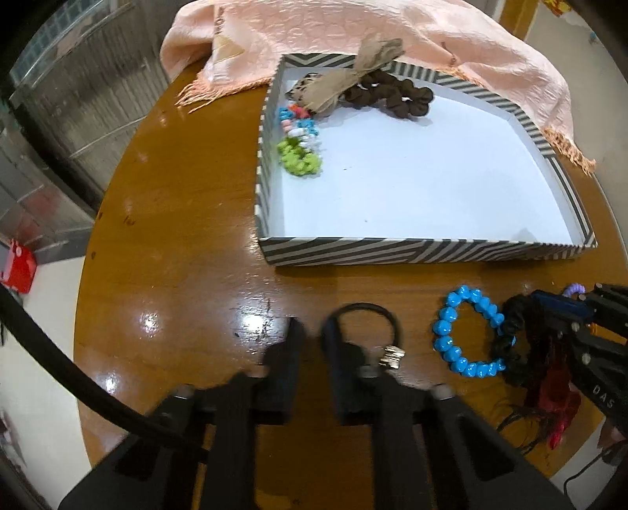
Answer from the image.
Q: Compare the depth of the round wooden table at <176, 235> and the striped tray at <392, 251>; which is closer to the camera?
(A) the striped tray (B) the round wooden table
A: A
Q: What distance is there between the striped tray at <392, 251> and the round wooden table at <176, 235>?
(A) 22.7 centimeters (B) 14.0 centimeters
A: B
Q: Can you tell how far the brown scrunchie at <397, 93> is from the camera?
(A) 32.3 centimeters (B) 16.9 centimeters (C) 61.7 centimeters
A: B
Q: Determine whether pixel <260, 199> is positioned at a distance of less than 18 centimeters from the camera.
(A) Yes (B) No
A: A
